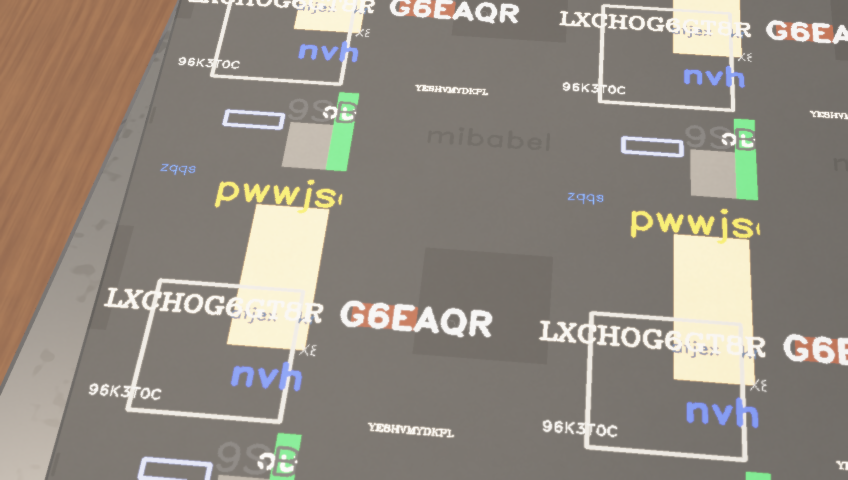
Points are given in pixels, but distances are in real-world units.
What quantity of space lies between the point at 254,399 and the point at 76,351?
0.312 ft

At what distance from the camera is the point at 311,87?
0.309 m

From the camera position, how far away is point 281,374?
0.876ft

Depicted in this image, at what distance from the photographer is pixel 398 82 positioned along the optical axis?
1.016 ft

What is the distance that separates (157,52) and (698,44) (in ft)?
0.513

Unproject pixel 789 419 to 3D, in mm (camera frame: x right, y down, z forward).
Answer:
(64, 31, 261)

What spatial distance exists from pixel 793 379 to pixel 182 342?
0.360ft

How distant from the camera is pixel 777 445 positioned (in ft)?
0.845

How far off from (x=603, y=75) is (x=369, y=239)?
0.209ft

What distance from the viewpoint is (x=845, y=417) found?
26.1 cm

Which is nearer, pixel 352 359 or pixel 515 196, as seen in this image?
pixel 352 359

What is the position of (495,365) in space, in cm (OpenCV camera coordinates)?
(1.3, 2.2, 26.8)

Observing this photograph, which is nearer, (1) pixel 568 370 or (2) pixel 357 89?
(1) pixel 568 370

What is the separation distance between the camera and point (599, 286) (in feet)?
0.912

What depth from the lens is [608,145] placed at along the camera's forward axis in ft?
0.980

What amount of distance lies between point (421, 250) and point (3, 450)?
0.112 meters

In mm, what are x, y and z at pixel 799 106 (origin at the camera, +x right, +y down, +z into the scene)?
(77, -27, 305)

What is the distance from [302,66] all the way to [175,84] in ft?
0.087

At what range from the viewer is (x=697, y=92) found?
307 millimetres

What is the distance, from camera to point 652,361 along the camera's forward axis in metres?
0.268
